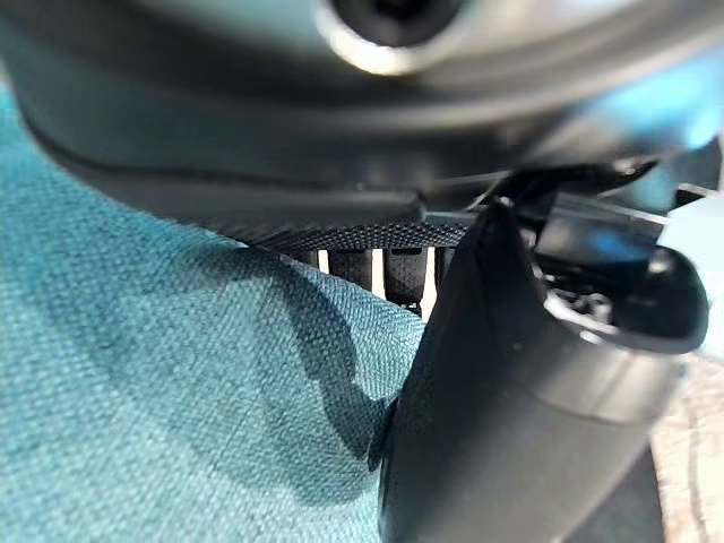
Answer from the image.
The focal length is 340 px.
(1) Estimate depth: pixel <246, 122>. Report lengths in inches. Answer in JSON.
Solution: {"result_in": 2.0}
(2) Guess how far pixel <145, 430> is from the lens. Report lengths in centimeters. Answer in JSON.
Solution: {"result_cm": 9.6}
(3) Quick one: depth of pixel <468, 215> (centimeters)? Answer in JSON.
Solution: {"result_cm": 8.0}
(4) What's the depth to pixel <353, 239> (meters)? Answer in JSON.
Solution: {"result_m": 0.088}
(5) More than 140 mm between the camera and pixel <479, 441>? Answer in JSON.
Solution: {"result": false}
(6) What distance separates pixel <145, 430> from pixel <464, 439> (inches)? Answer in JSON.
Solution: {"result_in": 3.4}
